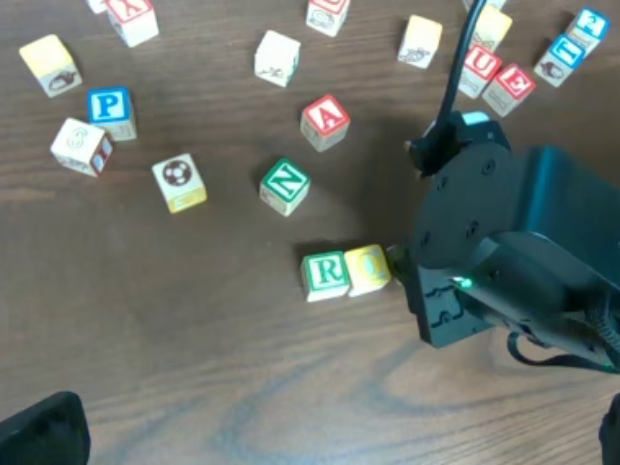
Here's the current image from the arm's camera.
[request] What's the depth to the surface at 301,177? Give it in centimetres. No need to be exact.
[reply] about 41 centimeters
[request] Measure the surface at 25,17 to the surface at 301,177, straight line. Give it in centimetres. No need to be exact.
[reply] about 28 centimeters
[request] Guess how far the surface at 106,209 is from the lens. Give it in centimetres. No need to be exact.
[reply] about 42 centimeters
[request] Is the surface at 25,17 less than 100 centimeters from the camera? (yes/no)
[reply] yes
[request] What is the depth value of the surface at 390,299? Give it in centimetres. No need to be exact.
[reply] about 43 centimeters
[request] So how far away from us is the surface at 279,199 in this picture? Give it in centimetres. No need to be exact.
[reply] about 41 centimeters
